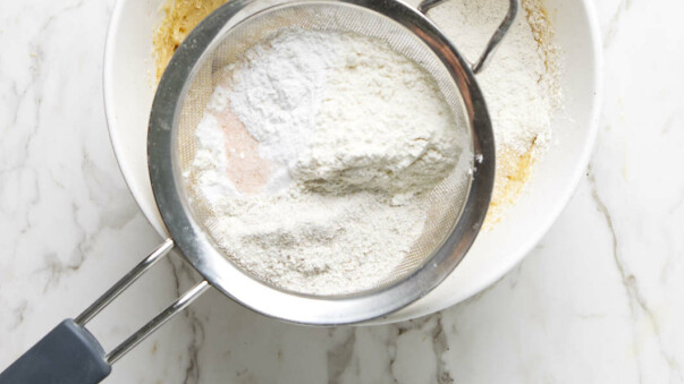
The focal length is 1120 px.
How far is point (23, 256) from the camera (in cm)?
58.9
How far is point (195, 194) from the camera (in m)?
0.527
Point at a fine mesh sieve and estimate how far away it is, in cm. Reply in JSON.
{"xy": [326, 16], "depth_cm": 53.2}
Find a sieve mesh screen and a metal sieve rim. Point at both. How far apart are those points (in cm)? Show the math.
Sieve mesh screen: at (342, 23), depth ~ 53.2 cm
Metal sieve rim: at (199, 238), depth ~ 51.3 cm
Gap across the image ~ 11.9 cm
Depth gap = 53.2 - 51.3 = 1.9 cm
Total distance = sqrt(gap across the image**2 + depth gap**2) = sqrt(11.9**2 + 1.9**2) = 12.1 cm
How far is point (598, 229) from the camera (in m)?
0.588
